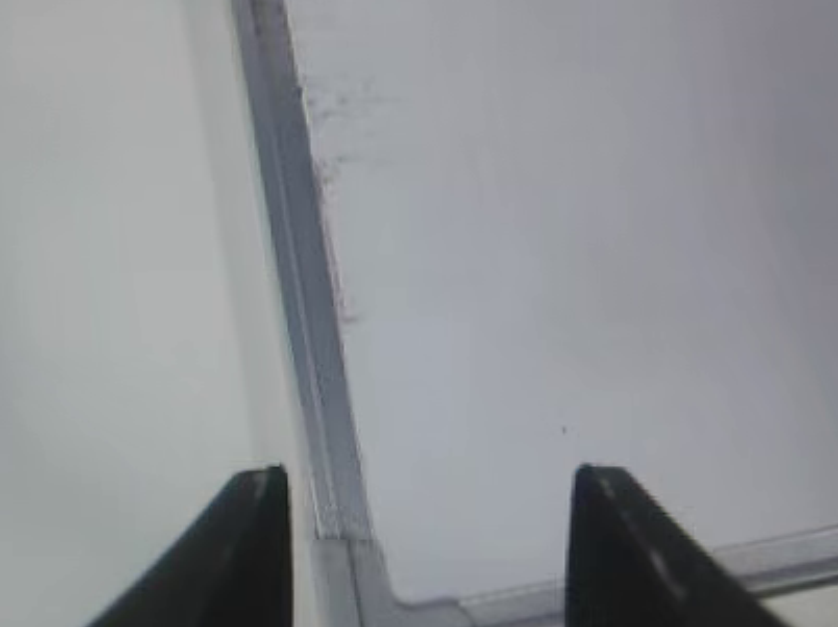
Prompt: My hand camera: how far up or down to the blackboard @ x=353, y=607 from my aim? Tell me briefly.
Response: 13.4 cm down in the tool frame.

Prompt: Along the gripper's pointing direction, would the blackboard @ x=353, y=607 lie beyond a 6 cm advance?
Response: Yes.

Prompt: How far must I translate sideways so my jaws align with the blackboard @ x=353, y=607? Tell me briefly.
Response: 2.2 cm left to line up with the blackboard @ x=353, y=607.

